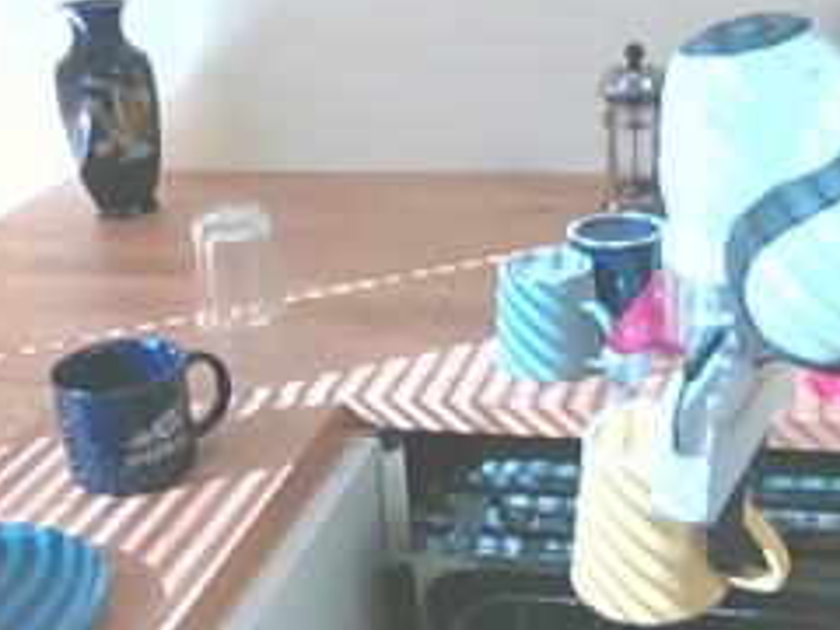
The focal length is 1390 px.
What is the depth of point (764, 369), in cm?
81.7
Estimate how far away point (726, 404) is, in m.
0.755
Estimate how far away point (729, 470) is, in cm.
78.5
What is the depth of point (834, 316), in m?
0.618
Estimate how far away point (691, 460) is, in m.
0.756
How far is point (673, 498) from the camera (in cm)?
77.3
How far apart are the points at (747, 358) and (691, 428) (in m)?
0.059
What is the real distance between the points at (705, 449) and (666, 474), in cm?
3.0
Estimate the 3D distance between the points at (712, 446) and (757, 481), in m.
0.135
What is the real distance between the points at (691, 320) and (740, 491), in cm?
13.5
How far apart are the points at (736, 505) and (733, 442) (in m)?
0.095
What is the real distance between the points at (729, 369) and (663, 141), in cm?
13.0
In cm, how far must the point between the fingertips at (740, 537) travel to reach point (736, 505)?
4.5
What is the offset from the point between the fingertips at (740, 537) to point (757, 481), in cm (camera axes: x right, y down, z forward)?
0.5, -3.9, -2.8
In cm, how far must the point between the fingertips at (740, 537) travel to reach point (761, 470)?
5.5
